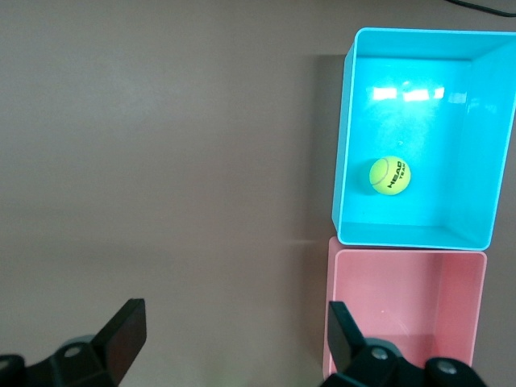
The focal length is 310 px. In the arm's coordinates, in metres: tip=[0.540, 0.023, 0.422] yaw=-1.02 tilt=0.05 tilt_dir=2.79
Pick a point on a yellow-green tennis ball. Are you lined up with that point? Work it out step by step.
Yellow-green tennis ball: at (389, 175)
Where the gripper would land: (261, 193)
Offset right in the image: about 0.212 m
Offset up in the image: about 0.037 m
Image right, in the arm's axes = (cos(yaw), sin(yaw)) = (cos(-1.02), sin(-1.02)) = (0.523, -0.852)
Image up, in the arm's axes = (-sin(yaw), cos(yaw)) = (0.852, 0.523)
Move = offset right * image right + offset up * image up = 0.212 * (0.523, -0.852) + 0.037 * (0.852, 0.523) = (0.142, -0.161) m
Target = tip + move = (0.540, 0.023) + (0.142, -0.161) = (0.682, -0.138) m
Length of the move = sqrt(0.142^2 + (-0.161)^2) = 0.215 m
Lined up (within 0.02 m)? 0.215 >= 0.02, so no
